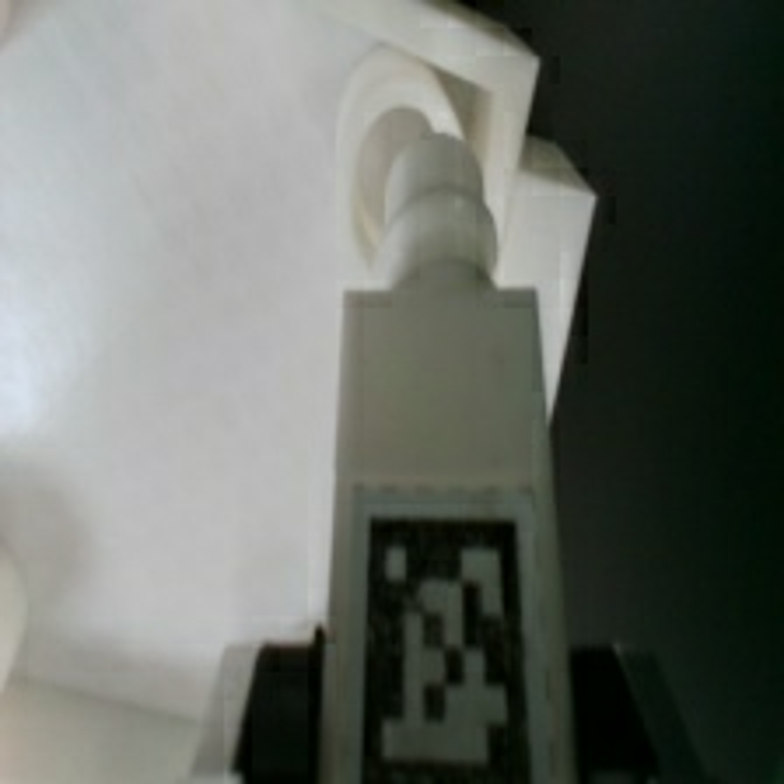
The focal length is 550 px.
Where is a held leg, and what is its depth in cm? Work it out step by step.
Position in the image: (442, 456)
Endpoints: (337, 458), (547, 458)
Span in pixels = 547 - 337 = 210 px
Real span: about 2.8 cm
Depth = focal length * real span / span in pixels = 550 * 2.8 / 210 = 7.3 cm
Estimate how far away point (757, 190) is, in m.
0.169
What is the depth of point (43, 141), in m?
0.148
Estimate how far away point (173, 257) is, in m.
0.159
